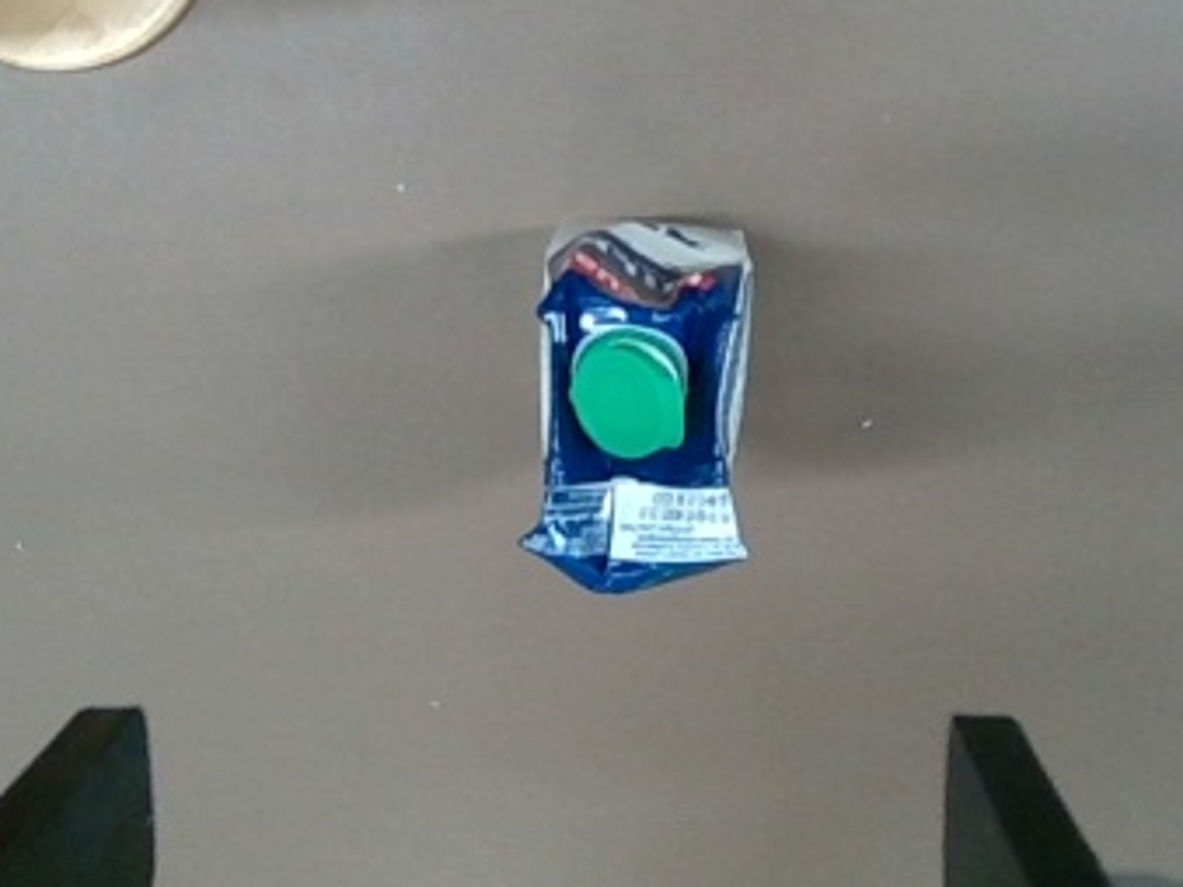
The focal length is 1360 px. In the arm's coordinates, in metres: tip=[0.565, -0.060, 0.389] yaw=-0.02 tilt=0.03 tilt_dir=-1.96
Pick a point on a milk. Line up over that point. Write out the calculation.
Milk: pixel (643, 399)
Spot straight below the gripper: (602, 433)
Gap right in the picture ≈ 0.011 m
Gap up in the picture ≈ 0.009 m
Picture right, in the arm's axes = (cos(yaw), sin(yaw)) = (cos(-0.02), sin(-0.02)) = (1.000, -0.020)
Picture up, in the arm's axes = (-sin(yaw), cos(yaw)) = (0.020, 1.000)
Move = gap right × picture right + gap up × picture up = 0.011 × (1.000, -0.020) + 0.009 × (0.020, 1.000) = (0.011, 0.009) m
Goal = tip + move = (0.565, -0.060) + (0.011, 0.009) = (0.576, -0.051) m
Length of the move = √(0.011² + 0.009²) = 0.014 m
Lined up already (within 0.02 m)? 0.014 < 0.02, so yes
